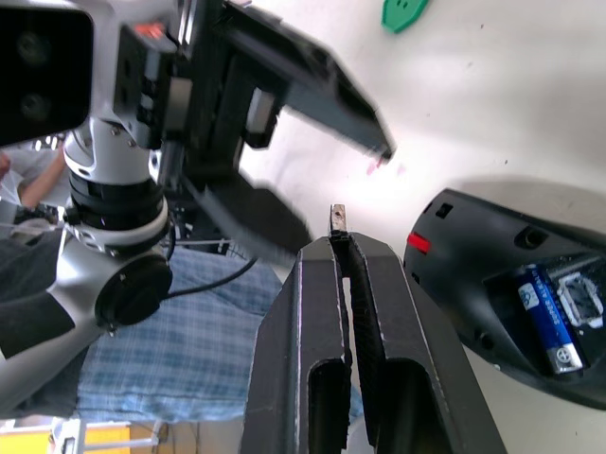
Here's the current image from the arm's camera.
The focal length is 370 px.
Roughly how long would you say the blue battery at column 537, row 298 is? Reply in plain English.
My estimate is 3.6cm.
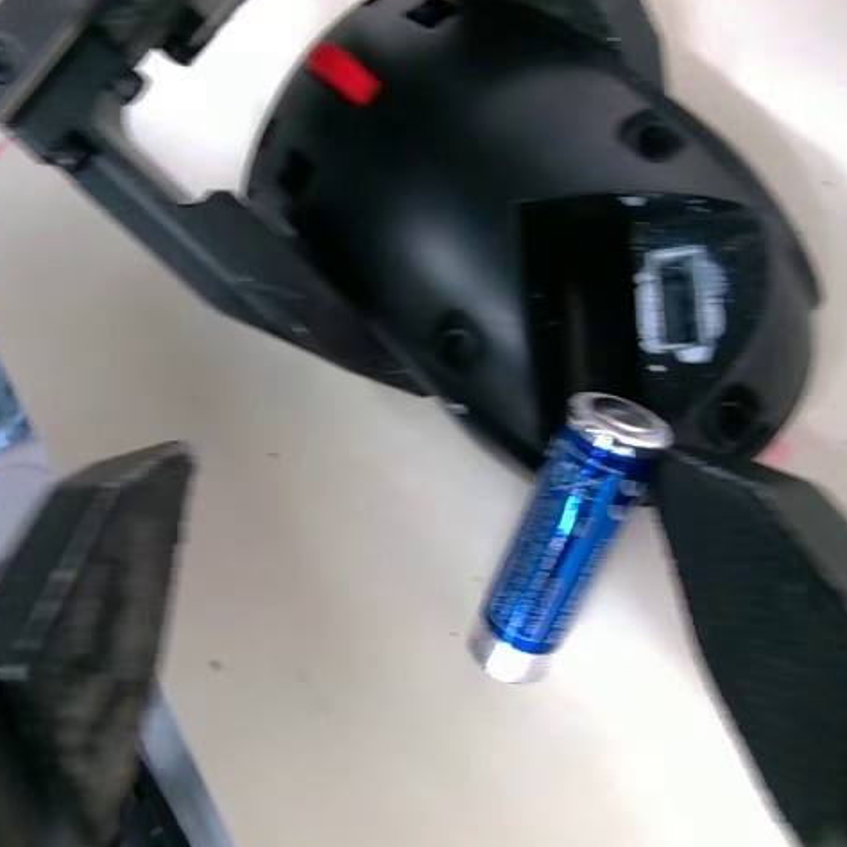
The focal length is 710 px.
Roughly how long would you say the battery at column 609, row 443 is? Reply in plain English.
My estimate is 4.8cm.
